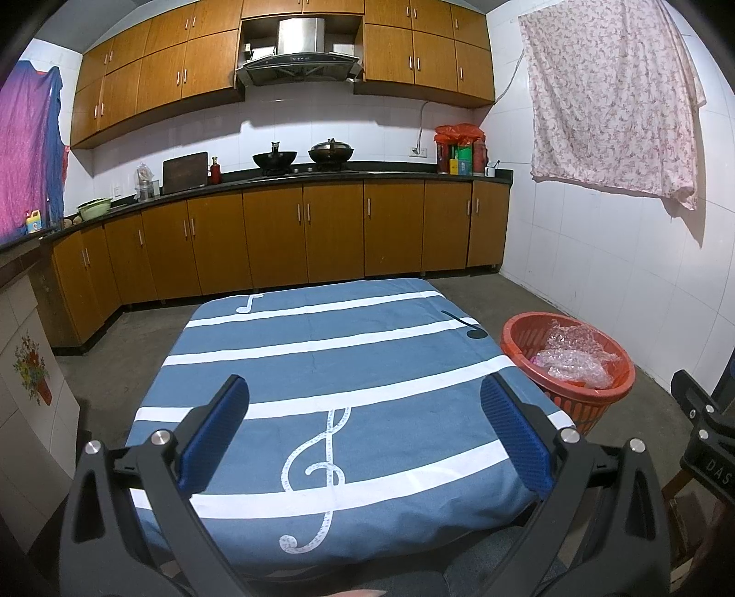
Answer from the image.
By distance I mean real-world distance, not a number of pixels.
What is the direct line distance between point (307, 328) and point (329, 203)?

About 135.5 centimeters

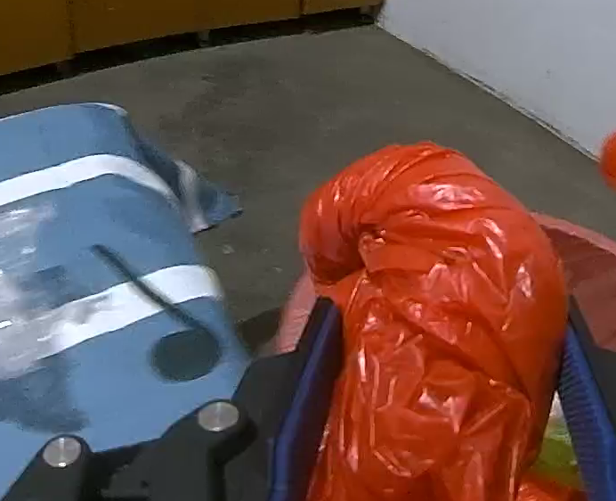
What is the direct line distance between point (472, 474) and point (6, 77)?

About 183.5 centimeters

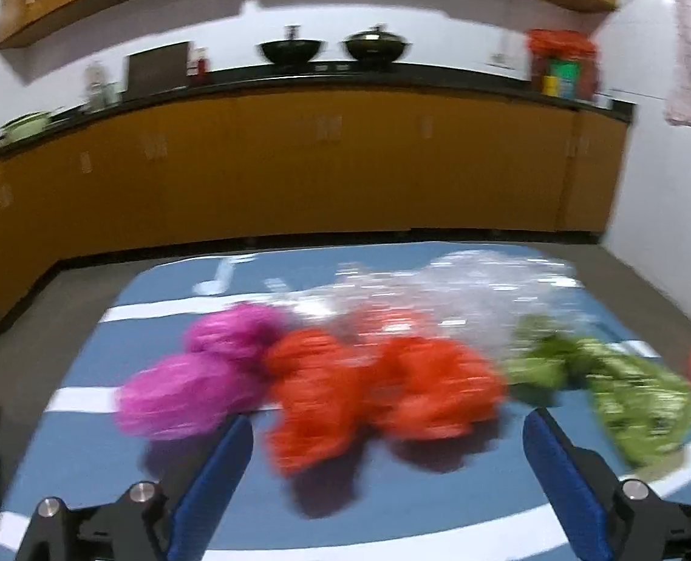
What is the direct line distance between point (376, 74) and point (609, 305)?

About 135.4 centimeters

